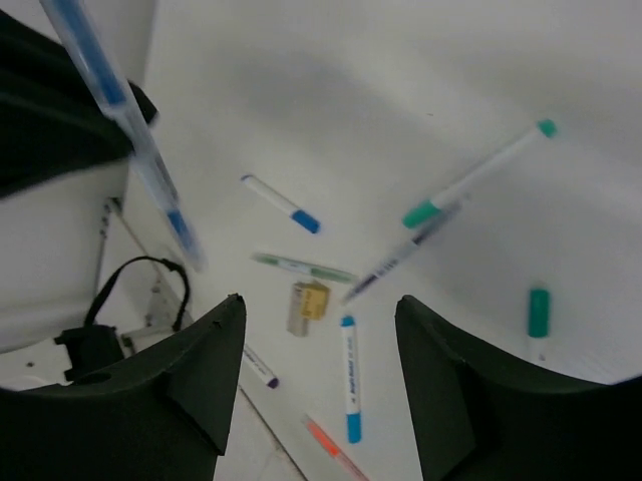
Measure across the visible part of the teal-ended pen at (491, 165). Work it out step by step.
True size ≈ 12.1 cm
Edges: (405, 224), (554, 124)
Apparent size = √((554 - 405)² + (224 - 124)²) = 179 px
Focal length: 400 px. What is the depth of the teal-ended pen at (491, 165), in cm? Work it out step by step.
Depth = focal length × true size / apparent size = 400 × 12.1 / 179 = 27.0 cm
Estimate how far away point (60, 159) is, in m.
0.114
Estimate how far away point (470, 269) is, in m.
0.291
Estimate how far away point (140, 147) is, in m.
0.115
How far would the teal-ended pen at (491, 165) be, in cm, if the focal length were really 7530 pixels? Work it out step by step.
Depth = focal length × true size / apparent size = 7530 × 12.1 / 179 = 509.0 cm
